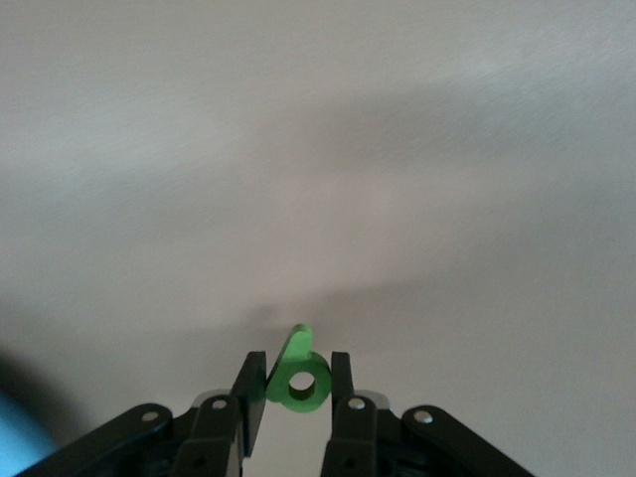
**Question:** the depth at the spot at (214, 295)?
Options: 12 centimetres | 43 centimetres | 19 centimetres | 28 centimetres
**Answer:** 19 centimetres

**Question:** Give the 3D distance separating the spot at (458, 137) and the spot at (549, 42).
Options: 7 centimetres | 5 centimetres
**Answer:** 5 centimetres

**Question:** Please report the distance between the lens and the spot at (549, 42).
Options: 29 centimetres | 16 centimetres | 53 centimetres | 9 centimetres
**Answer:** 16 centimetres

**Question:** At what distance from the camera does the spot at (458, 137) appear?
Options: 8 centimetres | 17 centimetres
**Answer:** 17 centimetres

